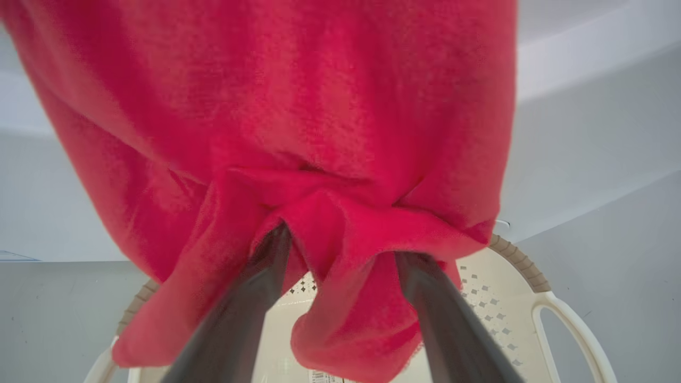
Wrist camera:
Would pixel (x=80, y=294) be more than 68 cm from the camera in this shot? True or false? False
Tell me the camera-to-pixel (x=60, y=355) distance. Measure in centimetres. 25.7
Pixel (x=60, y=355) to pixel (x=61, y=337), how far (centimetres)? 1.8
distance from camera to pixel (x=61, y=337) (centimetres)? 26.4
